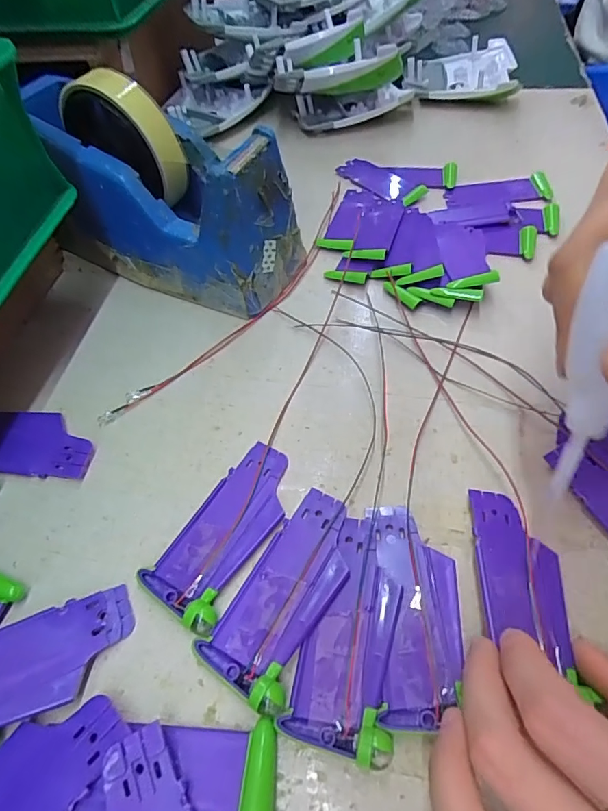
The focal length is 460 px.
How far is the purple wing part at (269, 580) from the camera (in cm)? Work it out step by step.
Edge pixels: (345, 508), (219, 676)
Real size ≈ 9.3 cm
Size in pixels = √((345 - 219)² + (676 - 508)²) = 210 px
Distance = focal length · real size / size in pixels = 460 · 9.3 / 210 = 20.4 cm
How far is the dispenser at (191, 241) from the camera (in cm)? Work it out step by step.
Edge pixels: (22, 88), (304, 259)
Real size ≈ 21.2 cm
Size in pixels = √((304 - 22)² + (259 - 88)²) = 330 px
Distance = focal length · real size / size in pixels = 460 · 21.2 / 330 = 29.6 cm
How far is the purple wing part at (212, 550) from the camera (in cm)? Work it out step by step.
Edge pixels: (286, 456), (158, 599)
Real size ≈ 9.3 cm
Size in pixels = √((286 - 158)² + (599 - 456)²) = 192 px
Distance = focal length · real size / size in pixels = 460 · 9.3 / 192 = 22.3 cm
